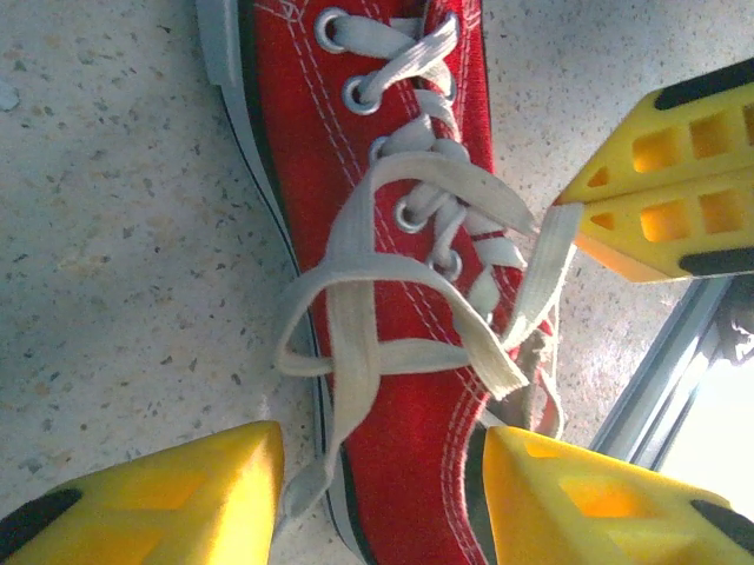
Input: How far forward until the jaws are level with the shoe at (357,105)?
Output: 5.0 centimeters.
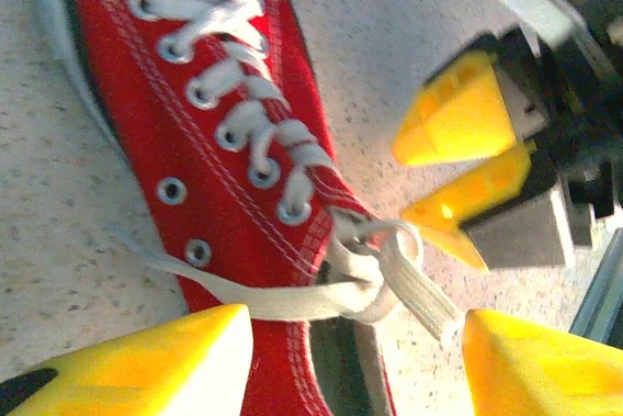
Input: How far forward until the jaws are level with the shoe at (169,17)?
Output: 6.8 centimeters.
